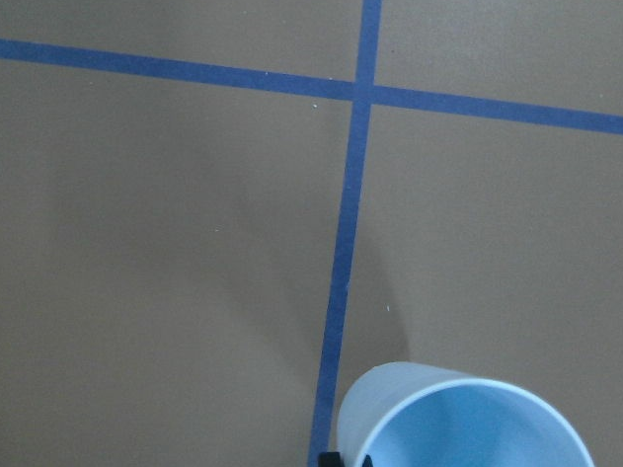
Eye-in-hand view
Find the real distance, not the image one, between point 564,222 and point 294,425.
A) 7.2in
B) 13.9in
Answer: A
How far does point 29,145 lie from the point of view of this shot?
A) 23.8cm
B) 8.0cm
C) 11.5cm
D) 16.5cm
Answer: A
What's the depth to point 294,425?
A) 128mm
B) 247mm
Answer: B
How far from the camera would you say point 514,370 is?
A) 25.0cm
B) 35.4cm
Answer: A
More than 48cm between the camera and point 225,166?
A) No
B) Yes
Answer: A
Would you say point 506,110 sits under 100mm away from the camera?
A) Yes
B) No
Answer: B
